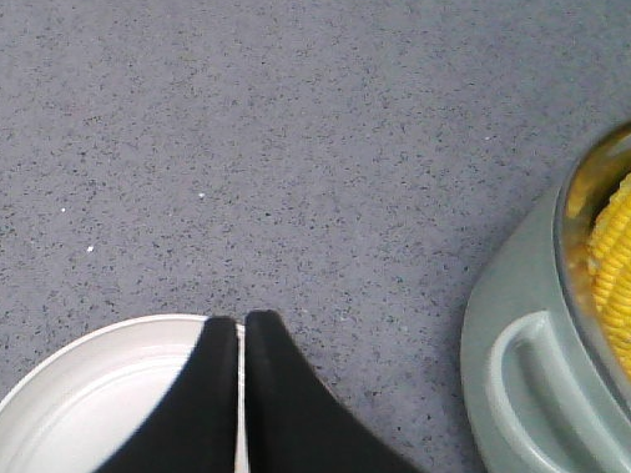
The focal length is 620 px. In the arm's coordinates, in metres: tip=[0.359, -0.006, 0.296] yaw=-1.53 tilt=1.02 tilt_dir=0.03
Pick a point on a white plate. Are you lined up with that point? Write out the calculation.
White plate: pixel (86, 397)
Going straight down, the gripper lands: below the image
Offset right in the image ≈ -0.068 m
Offset up in the image ≈ 0.065 m
Image right, in the arm's axes = (cos(yaw), sin(yaw)) = (cos(-1.53), sin(-1.53)) = (0.041, -0.999)
Image up, in the arm's axes = (-sin(yaw), cos(yaw)) = (0.999, 0.041)
Move = offset right * image right + offset up * image up = -0.068 * (0.041, -0.999) + 0.065 * (0.999, 0.041) = (0.062, 0.071) m
Goal = tip + move = (0.359, -0.006) + (0.062, 0.071) = (0.421, 0.065) m
Length of the move = sqrt(0.062^2 + 0.071^2) = 0.094 m
Lined up (within 0.02 m)? 0.094 >= 0.02, so no
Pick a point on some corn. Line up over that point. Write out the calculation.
Corn: pixel (619, 243)
Going straight down, the gripper lands: below the image
Offset right in the image ≈ 0.163 m
Offset up in the image ≈ 0.090 m
Image right, in the arm's axes = (cos(yaw), sin(yaw)) = (cos(-1.53), sin(-1.53)) = (0.041, -0.999)
Image up, in the arm's axes = (-sin(yaw), cos(yaw)) = (0.999, 0.041)
Move = offset right * image right + offset up * image up = 0.163 * (0.041, -0.999) + 0.090 * (0.999, 0.041) = (0.097, -0.159) m
Goal = tip + move = (0.359, -0.006) + (0.097, -0.159) = (0.456, -0.165) m
Length of the move = sqrt(0.097^2 + (-0.159)^2) = 0.186 m
Already lined up (within 0.02 m)? 0.186 >= 0.02, so no
